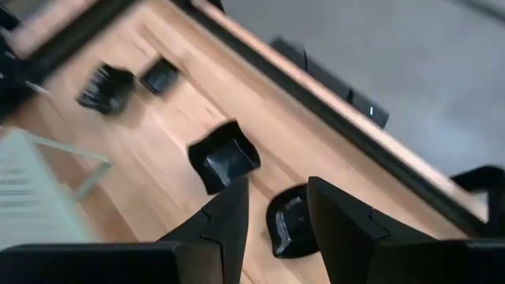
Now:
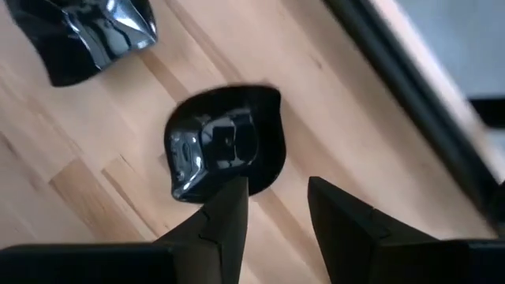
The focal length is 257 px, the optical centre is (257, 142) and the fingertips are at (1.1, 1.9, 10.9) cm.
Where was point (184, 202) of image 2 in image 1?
[279, 258]
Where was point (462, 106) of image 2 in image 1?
[446, 182]
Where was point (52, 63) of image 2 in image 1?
[204, 184]
